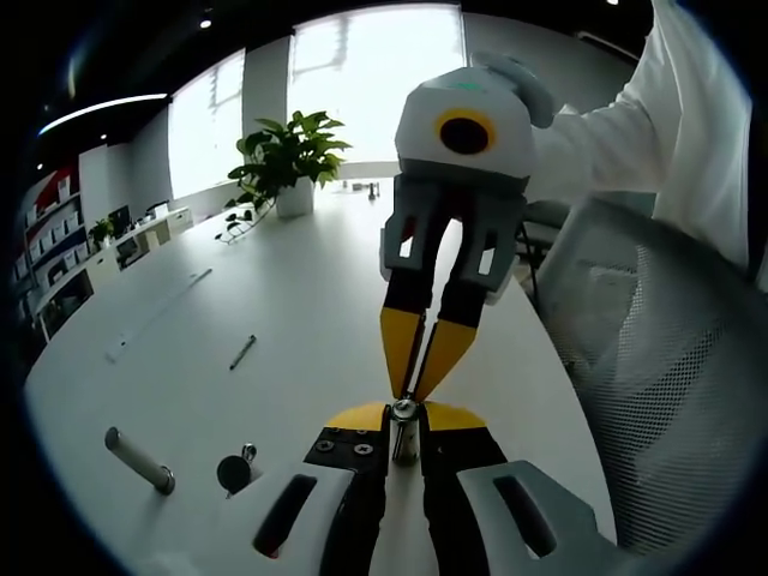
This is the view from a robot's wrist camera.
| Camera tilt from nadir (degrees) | 60 deg |
